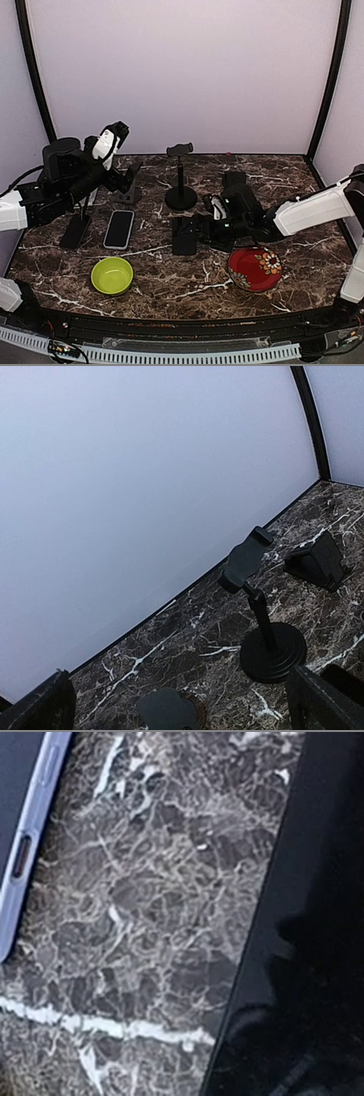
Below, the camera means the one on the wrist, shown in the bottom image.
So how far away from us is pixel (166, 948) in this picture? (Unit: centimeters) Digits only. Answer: 19.4
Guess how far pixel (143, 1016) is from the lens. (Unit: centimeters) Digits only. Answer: 19.6
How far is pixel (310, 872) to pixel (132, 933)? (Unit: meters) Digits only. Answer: 0.078
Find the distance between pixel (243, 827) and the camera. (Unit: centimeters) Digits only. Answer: 17.7
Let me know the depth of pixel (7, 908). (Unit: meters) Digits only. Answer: 0.257
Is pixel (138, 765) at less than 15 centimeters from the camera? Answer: No
